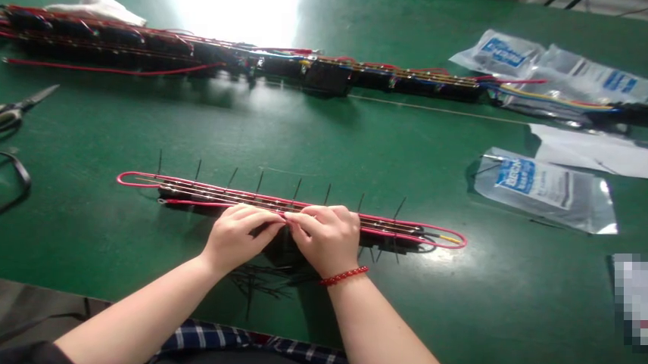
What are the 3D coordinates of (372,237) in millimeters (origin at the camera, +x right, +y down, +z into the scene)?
(73, 117, 389)

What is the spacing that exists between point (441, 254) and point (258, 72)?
0.607 metres

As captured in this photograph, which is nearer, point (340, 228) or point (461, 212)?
point (340, 228)

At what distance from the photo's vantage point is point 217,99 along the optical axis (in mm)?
515

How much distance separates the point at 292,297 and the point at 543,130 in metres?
0.660

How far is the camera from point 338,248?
0.296 meters

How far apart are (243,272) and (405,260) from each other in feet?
0.800

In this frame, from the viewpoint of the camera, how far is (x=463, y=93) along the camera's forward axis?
647 millimetres

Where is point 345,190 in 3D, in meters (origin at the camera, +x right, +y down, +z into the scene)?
(0.033, 0.022, 0.437)

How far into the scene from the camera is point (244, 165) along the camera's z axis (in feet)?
1.394

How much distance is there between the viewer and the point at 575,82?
0.712m

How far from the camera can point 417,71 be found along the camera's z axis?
61.1 cm

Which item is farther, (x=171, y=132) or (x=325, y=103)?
(x=325, y=103)

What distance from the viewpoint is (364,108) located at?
0.574 meters

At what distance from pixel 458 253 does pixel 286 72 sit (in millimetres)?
584

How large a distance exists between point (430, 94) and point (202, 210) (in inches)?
22.99

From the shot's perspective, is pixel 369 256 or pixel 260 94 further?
pixel 260 94

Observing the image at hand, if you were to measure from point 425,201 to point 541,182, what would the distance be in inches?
7.48

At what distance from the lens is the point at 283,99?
554mm

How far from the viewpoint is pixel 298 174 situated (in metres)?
0.435

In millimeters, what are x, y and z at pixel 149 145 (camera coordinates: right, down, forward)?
(-320, -92, 409)

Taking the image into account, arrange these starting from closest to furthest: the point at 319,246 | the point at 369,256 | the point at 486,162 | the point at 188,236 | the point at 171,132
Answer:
the point at 319,246
the point at 188,236
the point at 369,256
the point at 171,132
the point at 486,162

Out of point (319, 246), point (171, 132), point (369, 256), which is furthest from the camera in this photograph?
point (171, 132)
